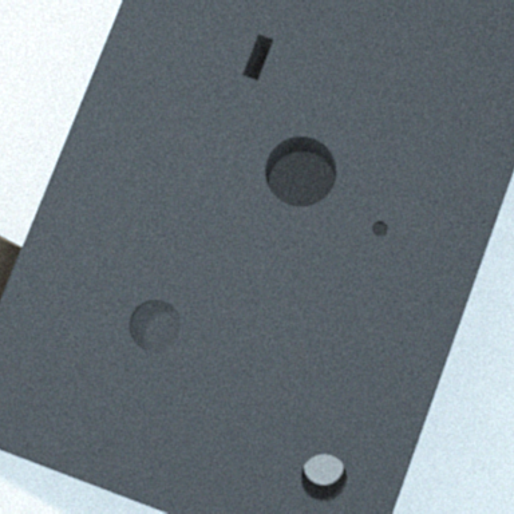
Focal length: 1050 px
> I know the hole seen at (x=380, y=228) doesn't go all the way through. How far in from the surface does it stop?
5mm
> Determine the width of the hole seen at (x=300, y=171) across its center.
22mm
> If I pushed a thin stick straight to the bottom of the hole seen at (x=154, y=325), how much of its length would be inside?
3mm
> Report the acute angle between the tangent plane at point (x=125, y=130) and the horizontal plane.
0°
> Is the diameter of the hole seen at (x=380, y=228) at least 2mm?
yes
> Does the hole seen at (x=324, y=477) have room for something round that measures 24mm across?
no
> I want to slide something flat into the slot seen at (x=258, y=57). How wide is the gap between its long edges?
5mm
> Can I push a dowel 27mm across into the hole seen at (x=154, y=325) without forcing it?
no
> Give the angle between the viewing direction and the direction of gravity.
8°
